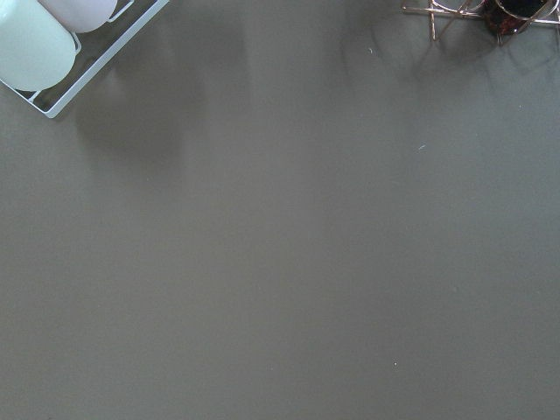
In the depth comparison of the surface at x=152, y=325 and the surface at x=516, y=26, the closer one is the surface at x=152, y=325.
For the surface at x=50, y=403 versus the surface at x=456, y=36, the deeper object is the surface at x=456, y=36.
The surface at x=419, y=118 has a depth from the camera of 0.485m.
